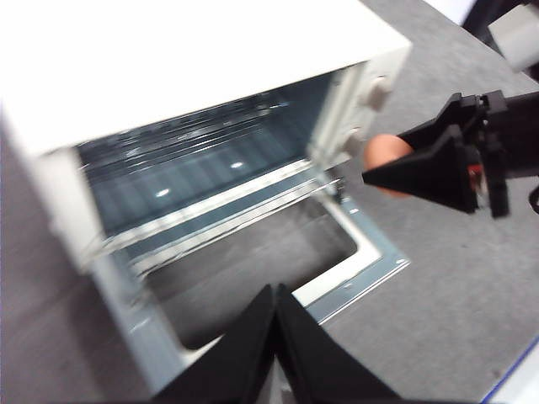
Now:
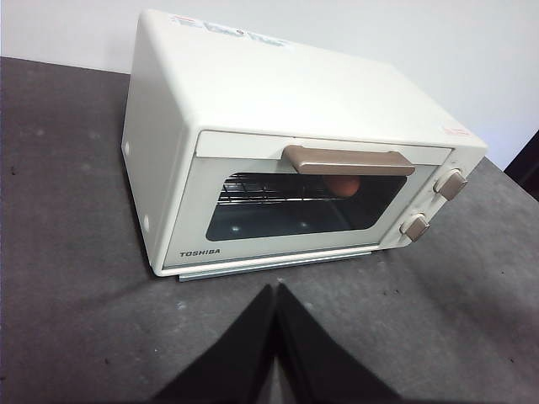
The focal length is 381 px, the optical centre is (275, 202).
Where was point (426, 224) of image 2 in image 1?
[361, 138]
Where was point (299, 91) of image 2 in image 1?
[168, 45]
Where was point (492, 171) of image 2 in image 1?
[446, 28]
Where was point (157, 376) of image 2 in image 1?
[114, 371]
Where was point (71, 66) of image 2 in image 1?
out of view
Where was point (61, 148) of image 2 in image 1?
out of view
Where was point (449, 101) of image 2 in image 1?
out of view
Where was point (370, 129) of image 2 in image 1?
[260, 74]
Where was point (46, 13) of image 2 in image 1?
out of view
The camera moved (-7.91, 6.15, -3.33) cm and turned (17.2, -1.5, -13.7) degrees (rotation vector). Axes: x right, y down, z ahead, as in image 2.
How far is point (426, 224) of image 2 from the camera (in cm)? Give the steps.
Same point in image 1: (361, 138)
Lens distortion: small
With the camera's turn undone = (361, 138) rotated by (-17.2, 1.5, 13.7) degrees = (371, 276)
Disparity in x = 371 - 426 = -55 px
Pixels from centre = 371 - 275 = 96 px
Depth = (focal length × move right - pixels from centre × move ahead) / disparity = (381 × (-7.91) - 96 × (-3.33)) / (-55) = (-3013.71 - (-319.68)) / (-55) = -2694.03 / (-55) = 49.0 cm
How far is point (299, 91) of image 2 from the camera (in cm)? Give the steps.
Same point in image 1: (168, 45)
Lens distortion: small
With the camera's turn undone = (168, 45) rotated by (-17.2, 1.5, 13.7) degrees = (210, 149)
Disparity in x = 210 - 299 = -89 px
Pixels from centre = 210 - 275 = -65 px
Depth = (focal length × move right - pixels from centre × move ahead) / disparity = (381 × (-7.91) - (-65) × (-3.33)) / (-89) = (-3013.71 - 216.45) / (-89) = -3230.16 / (-89) = 36.3 cm
